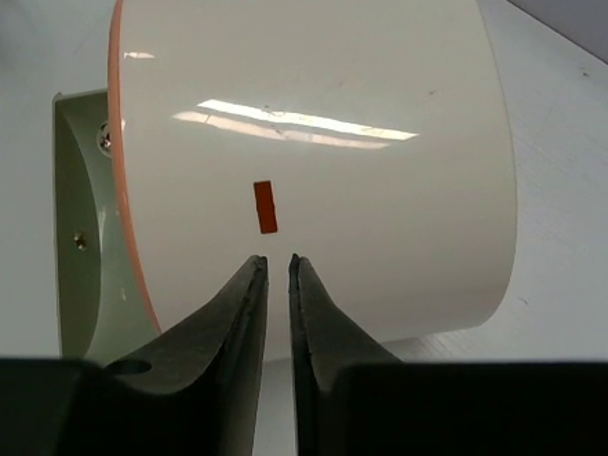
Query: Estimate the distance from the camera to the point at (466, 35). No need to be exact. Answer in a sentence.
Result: The estimated depth of the point at (466, 35) from the camera is 232 mm.
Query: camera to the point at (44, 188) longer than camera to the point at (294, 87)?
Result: Yes
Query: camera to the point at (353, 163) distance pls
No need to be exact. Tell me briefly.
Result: The depth at the point at (353, 163) is 226 mm.
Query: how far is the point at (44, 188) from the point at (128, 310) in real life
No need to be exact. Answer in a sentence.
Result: The distance from the point at (128, 310) to the point at (44, 188) is 165 mm.
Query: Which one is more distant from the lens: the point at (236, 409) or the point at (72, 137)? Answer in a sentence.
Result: Between the point at (236, 409) and the point at (72, 137), the more distant from the lens is the point at (72, 137).
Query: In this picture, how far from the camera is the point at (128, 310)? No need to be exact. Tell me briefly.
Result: The point at (128, 310) is at a depth of 421 mm.
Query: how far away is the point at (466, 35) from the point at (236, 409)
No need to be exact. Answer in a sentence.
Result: From the point at (236, 409) to the point at (466, 35) it is 196 mm.
